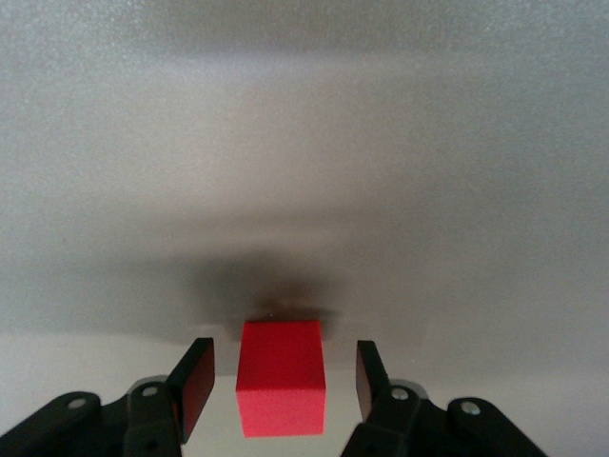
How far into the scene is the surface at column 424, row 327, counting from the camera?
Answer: Somewhere near 172 millimetres.
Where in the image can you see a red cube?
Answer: column 282, row 390
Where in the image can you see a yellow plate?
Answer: I can't find the yellow plate in this picture.
